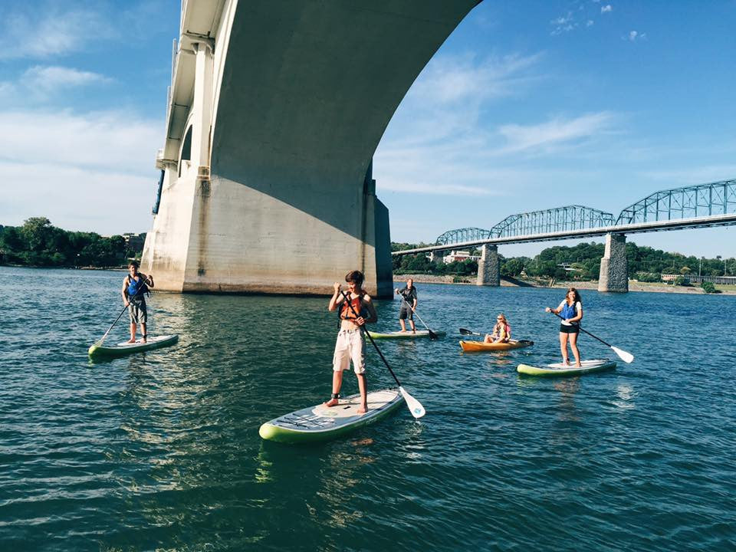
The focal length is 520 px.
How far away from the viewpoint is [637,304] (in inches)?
2466

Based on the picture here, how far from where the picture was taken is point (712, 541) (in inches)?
209

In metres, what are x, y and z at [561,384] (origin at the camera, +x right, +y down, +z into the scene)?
(4.61, 2.58, 12.45)

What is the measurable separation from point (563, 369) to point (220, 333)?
10.8 metres

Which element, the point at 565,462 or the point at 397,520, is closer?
the point at 397,520

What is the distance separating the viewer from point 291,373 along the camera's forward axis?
11758mm

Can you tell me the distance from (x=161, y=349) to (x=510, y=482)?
35.9 feet

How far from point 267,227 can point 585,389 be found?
86.8ft

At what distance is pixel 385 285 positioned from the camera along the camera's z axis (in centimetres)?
3941

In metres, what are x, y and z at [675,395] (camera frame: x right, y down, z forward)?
(6.92, 2.70, 11.77)

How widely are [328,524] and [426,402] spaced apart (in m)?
5.01

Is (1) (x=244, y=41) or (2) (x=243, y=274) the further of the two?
(2) (x=243, y=274)

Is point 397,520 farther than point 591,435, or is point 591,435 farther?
point 591,435

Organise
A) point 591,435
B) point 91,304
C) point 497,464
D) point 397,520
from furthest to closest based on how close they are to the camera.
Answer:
1. point 91,304
2. point 591,435
3. point 497,464
4. point 397,520

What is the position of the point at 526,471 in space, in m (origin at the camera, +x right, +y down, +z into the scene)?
(2.07, 2.55, 6.84)

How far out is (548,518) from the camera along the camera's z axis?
18.4ft

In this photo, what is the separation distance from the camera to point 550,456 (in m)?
7.42

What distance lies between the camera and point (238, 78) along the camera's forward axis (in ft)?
98.8

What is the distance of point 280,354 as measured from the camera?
14.1 meters

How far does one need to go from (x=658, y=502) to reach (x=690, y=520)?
17.2 inches

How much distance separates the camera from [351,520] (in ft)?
17.7

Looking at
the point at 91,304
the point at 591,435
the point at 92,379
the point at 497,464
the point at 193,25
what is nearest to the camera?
the point at 497,464

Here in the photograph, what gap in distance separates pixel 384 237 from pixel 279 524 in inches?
1398
